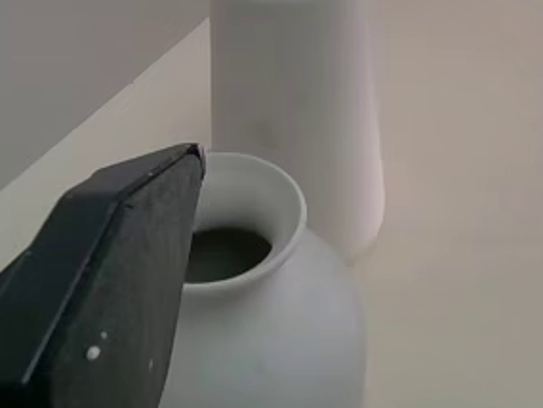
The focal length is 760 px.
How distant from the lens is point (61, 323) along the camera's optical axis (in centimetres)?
6.6

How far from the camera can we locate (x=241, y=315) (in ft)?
0.597

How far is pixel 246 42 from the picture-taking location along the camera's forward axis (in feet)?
0.890

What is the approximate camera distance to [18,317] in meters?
0.067

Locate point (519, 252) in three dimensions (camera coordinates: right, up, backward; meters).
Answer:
(0.115, -0.023, -0.343)

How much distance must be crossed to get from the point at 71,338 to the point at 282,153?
234mm

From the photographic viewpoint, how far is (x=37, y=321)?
0.066 meters

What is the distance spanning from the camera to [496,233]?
353 mm

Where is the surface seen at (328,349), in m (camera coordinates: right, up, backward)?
(0.015, -0.037, -0.198)

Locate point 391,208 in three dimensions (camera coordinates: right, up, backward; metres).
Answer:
(0.059, -0.002, -0.370)

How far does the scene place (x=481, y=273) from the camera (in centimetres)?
33.8

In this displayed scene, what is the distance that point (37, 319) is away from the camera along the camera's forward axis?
0.066 m

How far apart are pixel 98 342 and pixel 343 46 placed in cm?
22.3

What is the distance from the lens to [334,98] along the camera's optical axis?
0.289m

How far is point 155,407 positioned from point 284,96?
20.4 cm
